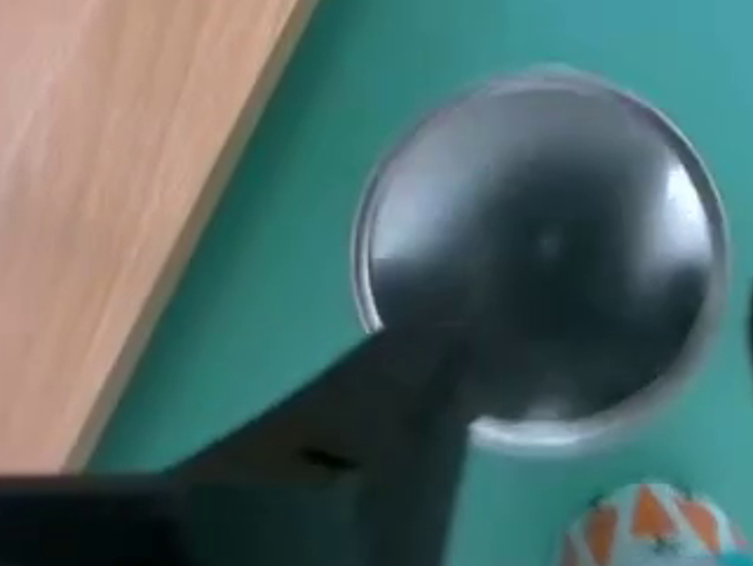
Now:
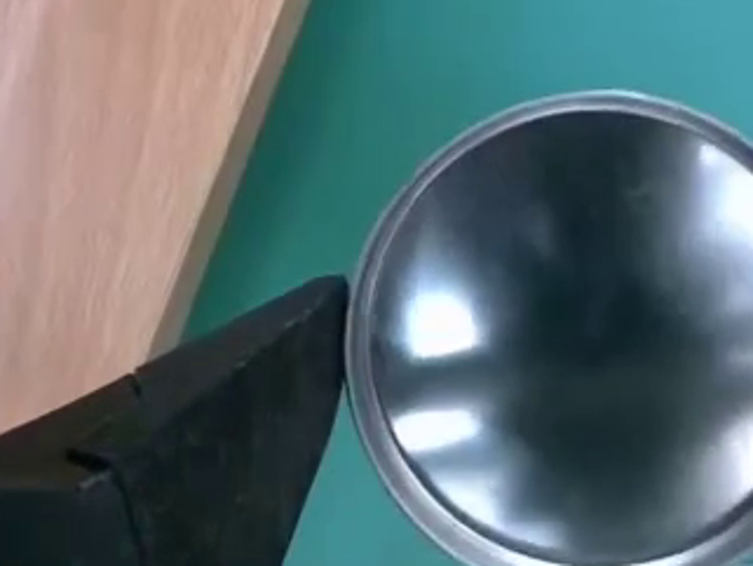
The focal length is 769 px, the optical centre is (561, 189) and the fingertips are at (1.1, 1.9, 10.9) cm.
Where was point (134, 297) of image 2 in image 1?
[167, 199]
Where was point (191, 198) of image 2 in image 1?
[222, 121]
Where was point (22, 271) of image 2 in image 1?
[82, 165]
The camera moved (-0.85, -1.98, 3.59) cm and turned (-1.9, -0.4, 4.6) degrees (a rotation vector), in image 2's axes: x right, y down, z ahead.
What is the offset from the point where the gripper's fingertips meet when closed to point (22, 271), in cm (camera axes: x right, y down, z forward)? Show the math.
Same point in image 1: (82, 165)
Lens distortion: small
Corrected for the turn = (82, 165) rotated by (1.9, 0.4, -4.6) degrees = (88, 178)
Shift in y = 178 − 271 = -93 px
Pixels from centre = 178 − 189 = -11 px
Depth = (focal length × move down − pixels from centre × move ahead) ÷ shift = (769 × (-1.98) − (-11) × 3.59) ÷ (-93) = (-1522.62 − (-39.49)) ÷ (-93) = -1483.13 ÷ (-93) = 15.9 cm
Right of the camera ≈ -11.3 cm
Down from the camera ≈ 1.7 cm
From the fingertips = (right, down, depth) − fingertips = (-11.3, 1.7, 15.9) − (1.1, 1.9, 10.9) = (-12.4, -0.2, 5.0) cm
If I closed now, would that point be between the fingertips? no
